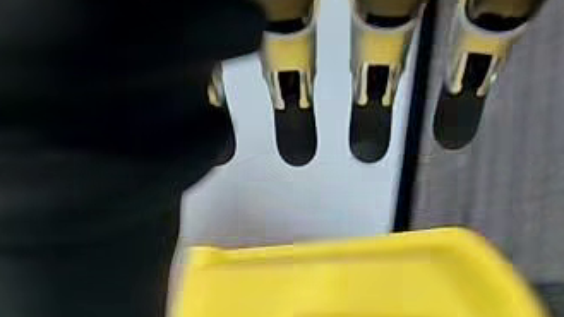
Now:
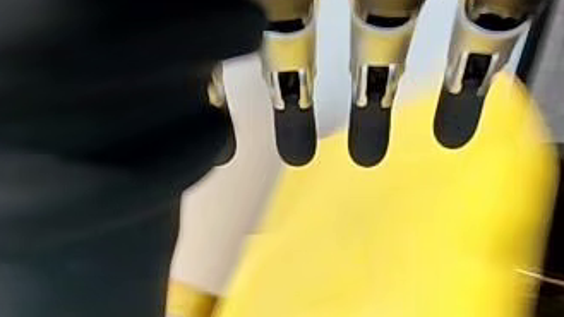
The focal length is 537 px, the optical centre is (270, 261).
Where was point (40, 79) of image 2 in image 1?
on the gripper
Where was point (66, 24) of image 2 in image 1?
on the gripper
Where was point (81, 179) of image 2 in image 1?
on the gripper
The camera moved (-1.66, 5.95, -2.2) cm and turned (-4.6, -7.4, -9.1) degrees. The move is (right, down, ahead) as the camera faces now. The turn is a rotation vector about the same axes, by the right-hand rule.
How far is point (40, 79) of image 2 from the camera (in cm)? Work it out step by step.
In image 1: it moves with the camera, so can't triangulate
Depth ≈ 4.5 cm
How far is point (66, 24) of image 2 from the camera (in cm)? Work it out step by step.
In image 1: it moves with the camera, so can't triangulate
Depth ≈ 4.4 cm
